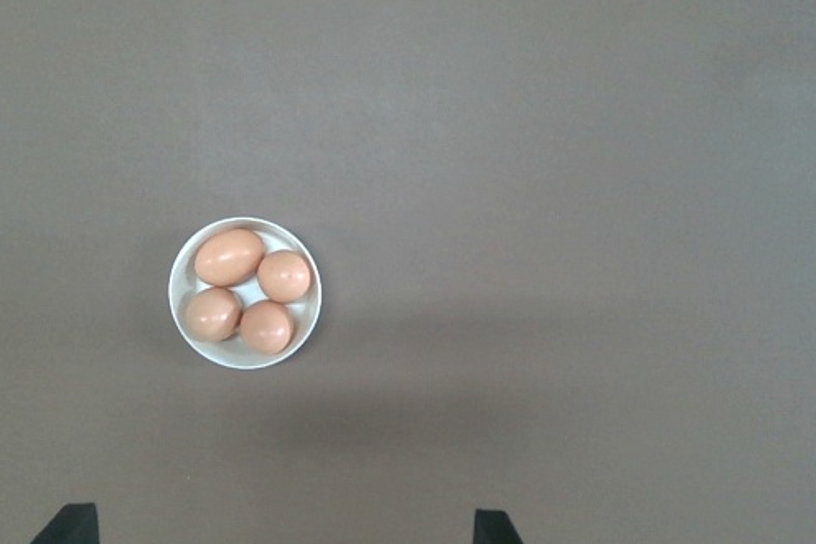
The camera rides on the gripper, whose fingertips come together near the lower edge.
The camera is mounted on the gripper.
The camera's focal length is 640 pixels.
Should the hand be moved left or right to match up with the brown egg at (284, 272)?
left
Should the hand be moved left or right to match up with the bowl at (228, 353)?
left
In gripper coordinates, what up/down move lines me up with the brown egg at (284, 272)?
up 3.5 cm
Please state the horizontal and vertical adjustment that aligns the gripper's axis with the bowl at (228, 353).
left 7.0 cm, down 3.1 cm
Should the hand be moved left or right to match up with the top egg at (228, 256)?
left
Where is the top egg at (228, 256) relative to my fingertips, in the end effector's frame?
left 6.9 cm, up 4.7 cm, forward 34.7 cm
